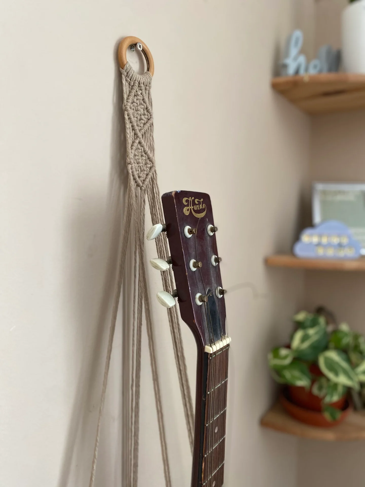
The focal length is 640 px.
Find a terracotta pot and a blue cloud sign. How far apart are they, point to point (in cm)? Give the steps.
Terracotta pot: pixel (311, 414), depth ~ 117.1 cm
Blue cloud sign: pixel (327, 242), depth ~ 117.9 cm
Gap across the image ~ 31.4 cm
Depth gap = 117.9 - 117.1 = 0.8 cm
Total distance = sqrt(gap across the image**2 + depth gap**2) = sqrt(31.4**2 + 0.8**2) = 31.4 cm
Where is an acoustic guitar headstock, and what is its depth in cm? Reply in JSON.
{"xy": [194, 265], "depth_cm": 67.8}
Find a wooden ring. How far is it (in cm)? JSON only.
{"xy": [144, 52], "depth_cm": 76.8}
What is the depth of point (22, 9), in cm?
64.2
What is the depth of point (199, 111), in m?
0.916
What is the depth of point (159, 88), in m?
0.820
